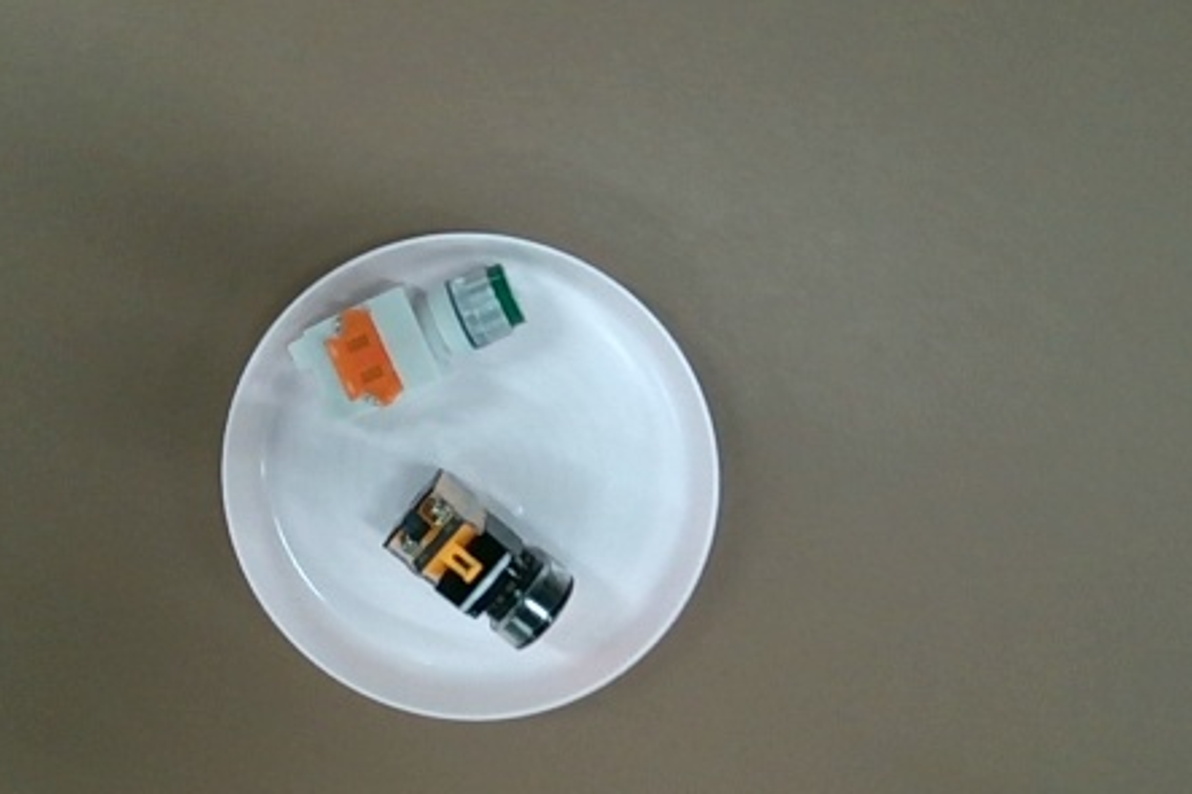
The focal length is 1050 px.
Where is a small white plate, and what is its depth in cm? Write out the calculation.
Position in the image: (574, 423)
Edge pixels: (221, 477), (717, 477)
Apparent span = 717 - 221 = 496 px
Real span ~ 18.6 cm
Distance = focal length * real span / apparent span = 1050 * 18.6 / 496 = 39.4 cm
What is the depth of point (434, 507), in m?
0.38
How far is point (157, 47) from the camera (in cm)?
37.8
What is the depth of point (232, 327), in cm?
39.8
